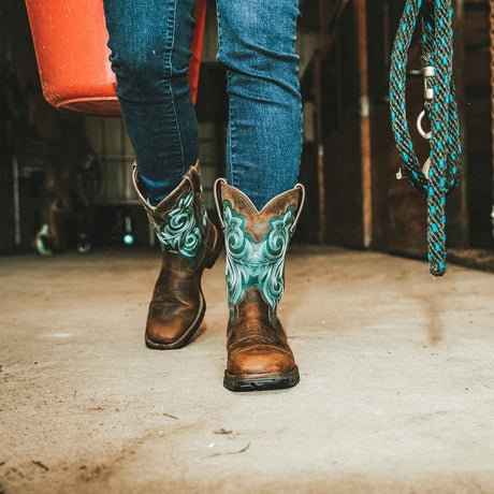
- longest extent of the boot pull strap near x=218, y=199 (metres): 0.08
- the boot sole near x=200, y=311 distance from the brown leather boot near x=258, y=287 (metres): 0.21
